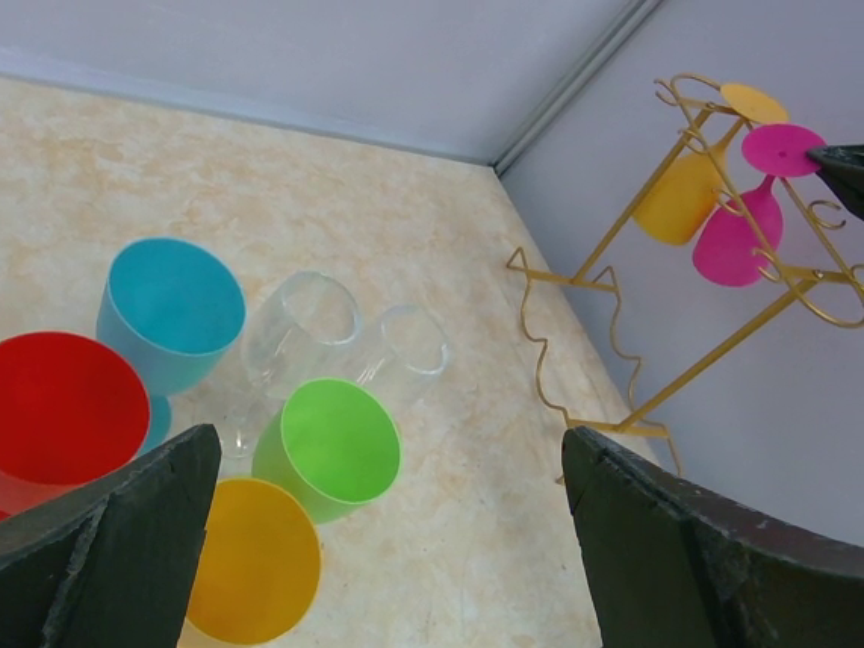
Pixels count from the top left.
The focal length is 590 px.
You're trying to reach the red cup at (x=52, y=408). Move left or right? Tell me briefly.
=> To grasp the red cup at (x=52, y=408), the jaws have to slide left.
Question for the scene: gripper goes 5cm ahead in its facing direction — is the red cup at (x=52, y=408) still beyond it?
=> Yes.
